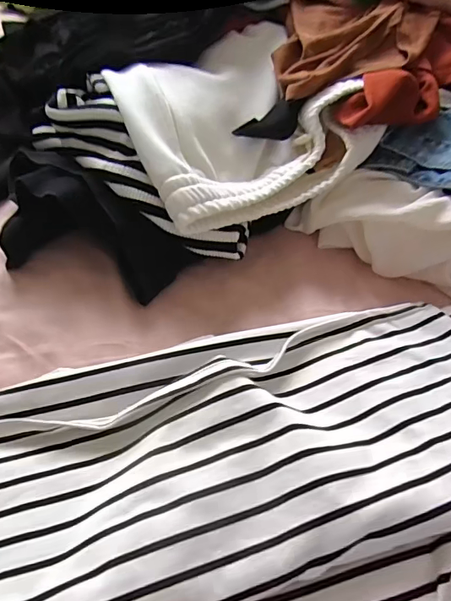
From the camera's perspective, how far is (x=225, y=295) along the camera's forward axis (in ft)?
1.500

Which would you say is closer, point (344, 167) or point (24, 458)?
point (24, 458)

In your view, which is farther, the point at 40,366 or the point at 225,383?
the point at 40,366

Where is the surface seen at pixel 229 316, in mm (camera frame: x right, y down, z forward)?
(4, 15, 442)

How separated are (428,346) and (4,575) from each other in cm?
33.9

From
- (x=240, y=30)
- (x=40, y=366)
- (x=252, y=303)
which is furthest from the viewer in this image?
(x=240, y=30)

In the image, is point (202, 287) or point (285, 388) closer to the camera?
point (285, 388)

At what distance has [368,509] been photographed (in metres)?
0.274

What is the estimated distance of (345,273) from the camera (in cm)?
46.9

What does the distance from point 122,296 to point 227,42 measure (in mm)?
348

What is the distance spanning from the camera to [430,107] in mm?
493

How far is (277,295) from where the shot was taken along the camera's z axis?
1.491 ft

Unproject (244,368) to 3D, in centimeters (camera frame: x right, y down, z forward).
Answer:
(1.4, 4.9, 33.9)

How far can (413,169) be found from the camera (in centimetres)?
47.9

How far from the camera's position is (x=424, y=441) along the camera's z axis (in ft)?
1.047

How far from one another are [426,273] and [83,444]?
351mm

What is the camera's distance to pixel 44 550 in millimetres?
281

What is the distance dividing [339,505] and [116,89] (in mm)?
418

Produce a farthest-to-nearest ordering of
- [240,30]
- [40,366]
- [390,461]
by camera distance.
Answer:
[240,30] → [40,366] → [390,461]

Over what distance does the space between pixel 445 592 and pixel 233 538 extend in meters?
0.129

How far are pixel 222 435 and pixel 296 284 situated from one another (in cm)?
19.6

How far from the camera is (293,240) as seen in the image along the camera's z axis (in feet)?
1.674

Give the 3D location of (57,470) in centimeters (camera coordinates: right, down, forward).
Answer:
(-11.3, 11.5, 31.9)
